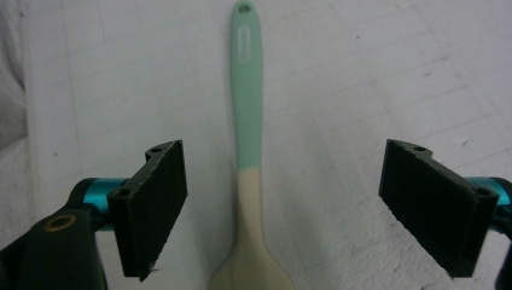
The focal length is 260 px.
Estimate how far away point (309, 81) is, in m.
0.150
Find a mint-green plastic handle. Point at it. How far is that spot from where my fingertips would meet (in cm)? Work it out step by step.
Where the fingertips would meet: pixel (276, 160), depth ≈ 11.2 cm
Mint-green plastic handle: pixel (245, 58), depth ≈ 15.6 cm
Ahead = object depth - fingertip depth = 15.6 - 11.2 = 4.4 cm
Right of the fingertips ≈ -1.5 cm
Down from the fingertips ≈ -5.8 cm
Distance = √(ahead² + right² + down²) = √(4.4² + (-1.5)² + (-5.8)²) = 7.4 cm
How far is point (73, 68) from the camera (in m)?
0.158
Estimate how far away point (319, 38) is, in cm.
15.8
